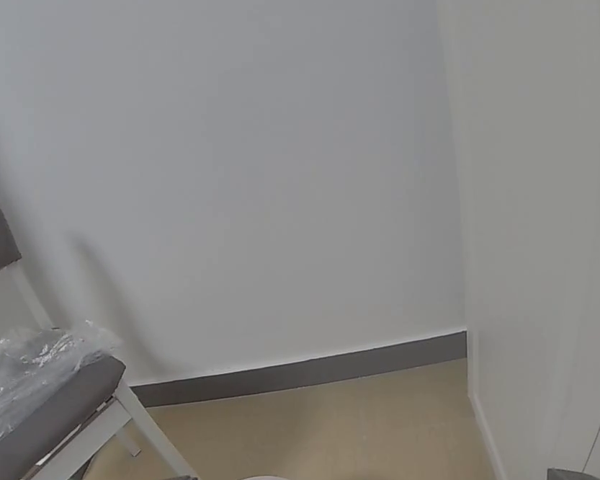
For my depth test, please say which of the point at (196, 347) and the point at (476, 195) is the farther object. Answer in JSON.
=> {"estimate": "point at (196, 347)"}
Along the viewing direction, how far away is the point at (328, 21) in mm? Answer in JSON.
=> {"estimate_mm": 635}
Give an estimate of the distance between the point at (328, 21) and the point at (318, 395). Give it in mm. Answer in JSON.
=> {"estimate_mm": 859}
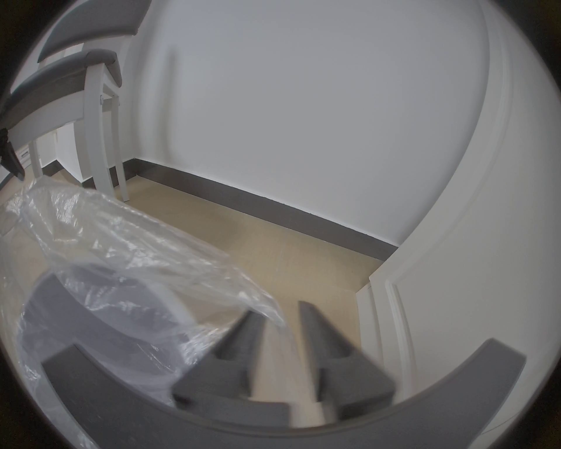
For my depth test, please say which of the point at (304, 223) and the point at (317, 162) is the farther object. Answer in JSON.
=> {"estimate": "point at (304, 223)"}
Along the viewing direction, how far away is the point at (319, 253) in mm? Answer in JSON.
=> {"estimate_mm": 519}
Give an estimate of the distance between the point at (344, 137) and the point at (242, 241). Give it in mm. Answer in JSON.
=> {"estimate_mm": 434}
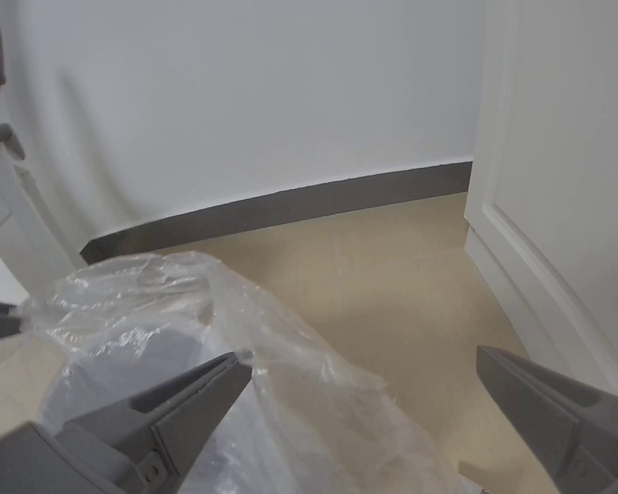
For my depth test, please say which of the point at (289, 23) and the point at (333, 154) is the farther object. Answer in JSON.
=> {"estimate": "point at (333, 154)"}
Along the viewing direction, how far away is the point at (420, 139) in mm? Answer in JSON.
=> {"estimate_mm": 483}
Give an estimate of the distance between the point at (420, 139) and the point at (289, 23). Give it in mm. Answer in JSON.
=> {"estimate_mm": 369}
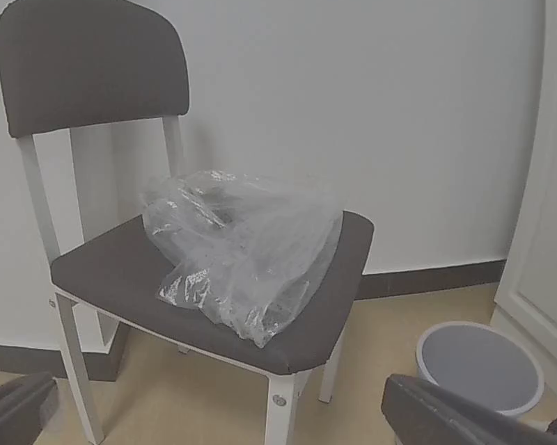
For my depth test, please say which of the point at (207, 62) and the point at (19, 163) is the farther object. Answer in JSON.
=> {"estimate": "point at (207, 62)"}
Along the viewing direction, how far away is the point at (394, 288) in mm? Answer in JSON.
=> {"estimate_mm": 1156}
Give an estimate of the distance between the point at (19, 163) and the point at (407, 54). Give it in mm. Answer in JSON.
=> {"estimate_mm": 923}
